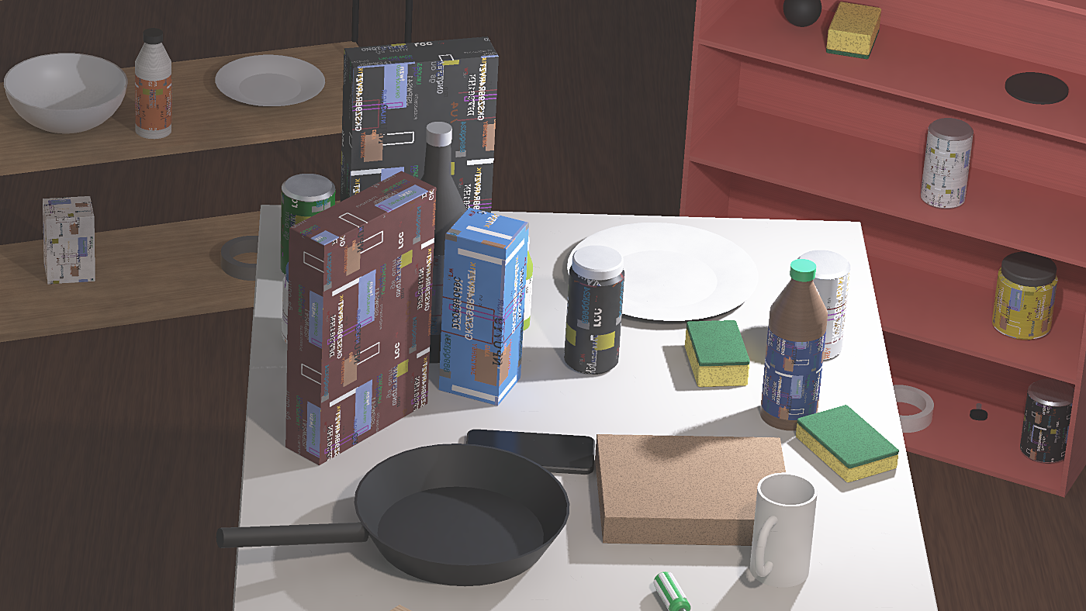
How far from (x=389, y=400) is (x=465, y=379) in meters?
0.11

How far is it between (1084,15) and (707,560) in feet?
5.18

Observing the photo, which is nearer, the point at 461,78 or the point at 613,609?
the point at 613,609

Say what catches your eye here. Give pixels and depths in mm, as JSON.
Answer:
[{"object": "sponge", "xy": [717, 353], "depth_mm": 4538}, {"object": "plate", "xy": [677, 270], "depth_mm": 4762}]

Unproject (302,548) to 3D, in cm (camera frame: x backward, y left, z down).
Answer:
(-421.3, 26.7, 27.0)

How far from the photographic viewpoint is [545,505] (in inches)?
168.27

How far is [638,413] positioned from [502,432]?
0.17 m

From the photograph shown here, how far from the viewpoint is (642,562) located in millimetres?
4223

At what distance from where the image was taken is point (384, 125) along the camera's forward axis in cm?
463.9

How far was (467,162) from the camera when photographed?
4699 mm

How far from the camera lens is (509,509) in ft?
14.08

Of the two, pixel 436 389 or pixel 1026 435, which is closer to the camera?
pixel 436 389

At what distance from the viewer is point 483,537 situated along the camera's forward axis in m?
4.24

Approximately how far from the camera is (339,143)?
6.51 m

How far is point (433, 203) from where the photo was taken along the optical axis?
4333 millimetres

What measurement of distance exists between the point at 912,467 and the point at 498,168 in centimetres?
107.4

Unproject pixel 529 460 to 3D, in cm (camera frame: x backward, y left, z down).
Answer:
(-430.6, 1.5, 17.5)

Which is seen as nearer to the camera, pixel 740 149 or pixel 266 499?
pixel 266 499
